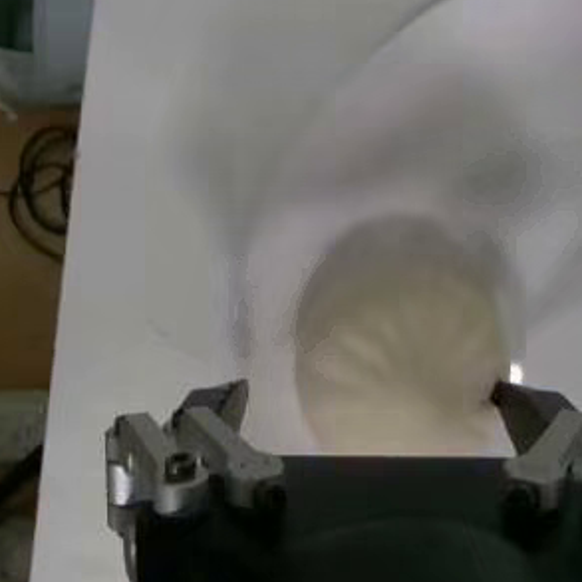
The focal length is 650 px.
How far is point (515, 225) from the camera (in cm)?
25.6
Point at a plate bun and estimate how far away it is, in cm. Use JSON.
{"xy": [402, 342], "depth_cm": 21.6}
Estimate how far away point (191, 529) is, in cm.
14.0
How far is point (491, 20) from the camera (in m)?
0.234
